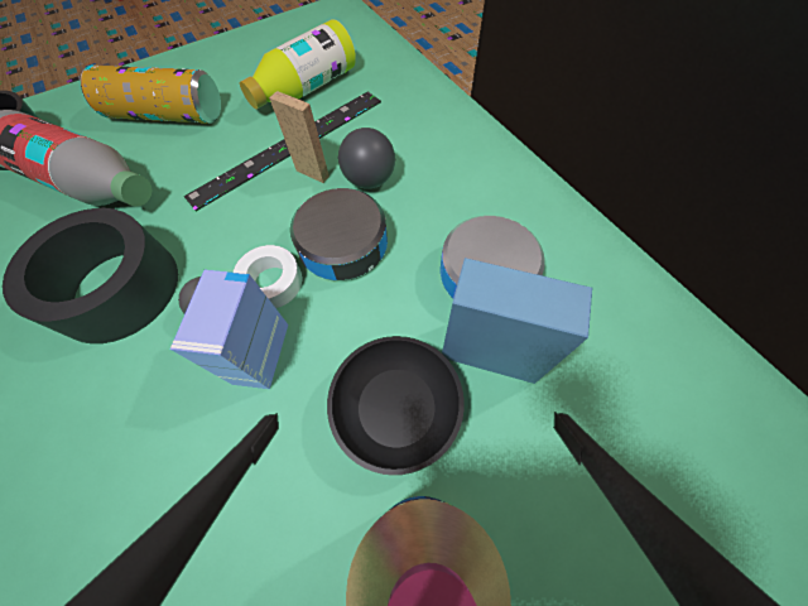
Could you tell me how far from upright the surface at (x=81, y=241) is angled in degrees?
0 degrees

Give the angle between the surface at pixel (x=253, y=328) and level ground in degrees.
90 degrees

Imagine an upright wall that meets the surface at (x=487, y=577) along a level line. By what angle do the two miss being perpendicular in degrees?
55 degrees

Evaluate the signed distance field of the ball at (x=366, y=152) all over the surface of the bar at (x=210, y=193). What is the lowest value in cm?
6.4 cm

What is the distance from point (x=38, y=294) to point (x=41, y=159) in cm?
13.9 cm

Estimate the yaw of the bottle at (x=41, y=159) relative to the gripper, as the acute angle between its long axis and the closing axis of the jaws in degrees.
25 degrees

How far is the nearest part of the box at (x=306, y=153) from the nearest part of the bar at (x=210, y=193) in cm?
2.1 cm

